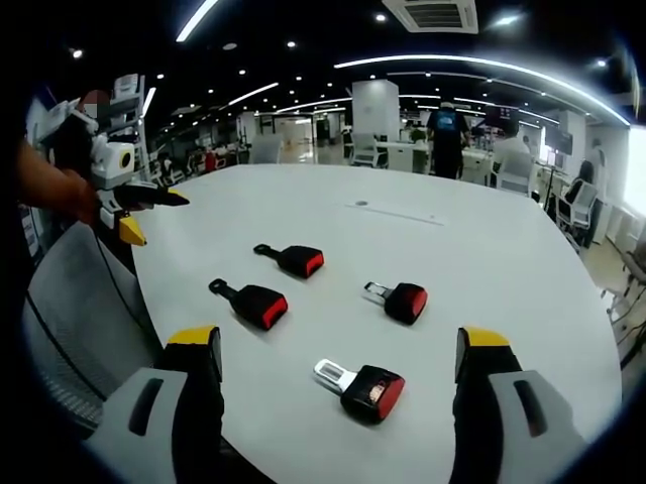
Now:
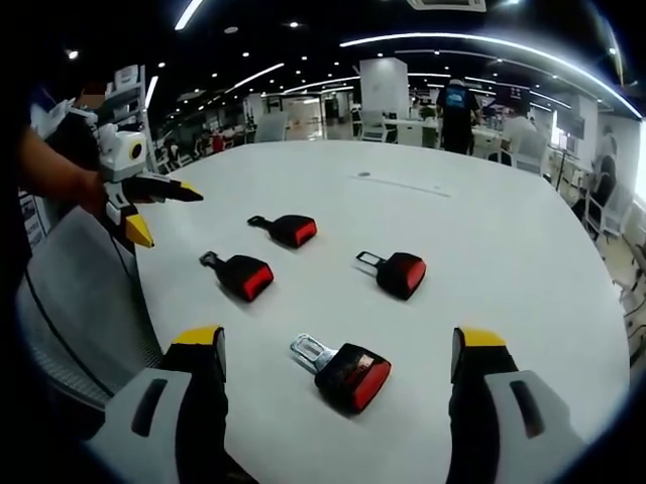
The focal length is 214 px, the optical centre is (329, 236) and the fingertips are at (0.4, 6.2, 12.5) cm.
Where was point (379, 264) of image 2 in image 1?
[385, 294]
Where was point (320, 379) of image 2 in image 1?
[345, 398]
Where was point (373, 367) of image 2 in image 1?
[391, 384]
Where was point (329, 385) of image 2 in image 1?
[354, 403]
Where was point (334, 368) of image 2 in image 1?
[357, 388]
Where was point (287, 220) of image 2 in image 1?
[294, 250]
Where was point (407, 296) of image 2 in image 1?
[412, 322]
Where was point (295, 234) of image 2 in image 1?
[305, 265]
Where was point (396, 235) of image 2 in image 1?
[395, 265]
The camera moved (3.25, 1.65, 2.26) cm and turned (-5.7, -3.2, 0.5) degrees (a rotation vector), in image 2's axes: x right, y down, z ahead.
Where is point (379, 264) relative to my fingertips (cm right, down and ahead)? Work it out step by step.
Same point in image 1: (385, 294)
Lens distortion: too large to triangulate
Depth ≈ 27.1 cm
Right of the camera = (x − centre x) × depth / focal length = (379 − 329) × 27.1 / 214 = 6.3 cm
Down from the camera = (y − centre y) × depth / focal length = (264 − 236) × 27.1 / 214 = 3.5 cm
Offset = (right, down, depth) − fingertips = (6.3, 3.5, 27.1) − (0.4, 6.2, 12.5) = (5.9, -2.7, 14.6) cm
Between the fingers? no
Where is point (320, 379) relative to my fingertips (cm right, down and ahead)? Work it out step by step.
Same point in image 1: (345, 398)
Lens distortion: too large to triangulate
Depth ≈ 13.9 cm
Right of the camera ≈ -0.7 cm
Down from the camera ≈ 11.1 cm
Offset = (right, down, depth) − fingertips = (-0.7, 11.1, 13.9) − (0.4, 6.2, 12.5) = (-1.1, 4.9, 1.4) cm
Between the fingers? no
